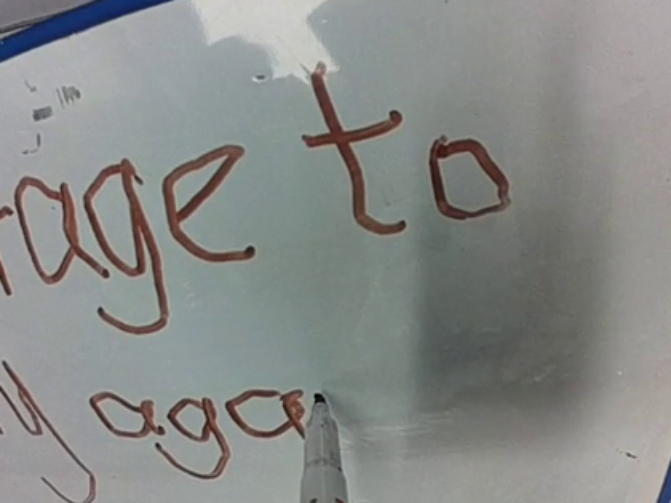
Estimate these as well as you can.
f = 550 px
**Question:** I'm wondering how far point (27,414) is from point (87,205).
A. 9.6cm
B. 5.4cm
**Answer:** A

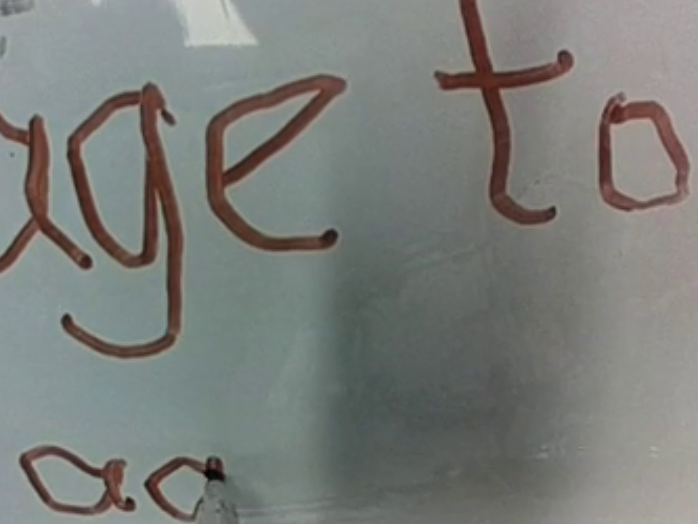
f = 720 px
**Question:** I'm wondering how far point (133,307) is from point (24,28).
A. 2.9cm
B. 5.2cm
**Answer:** B

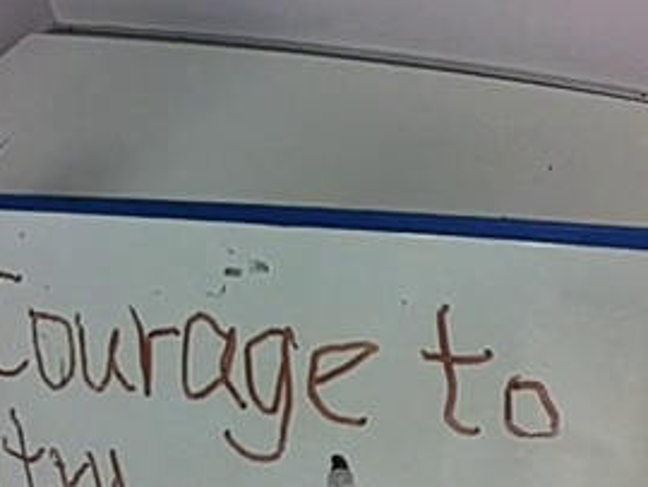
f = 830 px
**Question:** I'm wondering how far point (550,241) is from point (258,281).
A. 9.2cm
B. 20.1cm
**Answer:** A

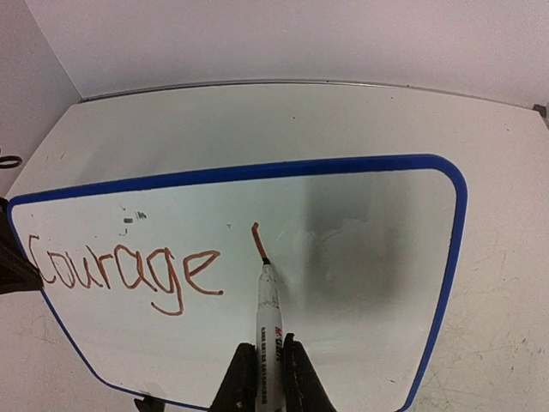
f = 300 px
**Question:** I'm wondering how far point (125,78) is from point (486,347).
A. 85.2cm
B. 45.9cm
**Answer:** A

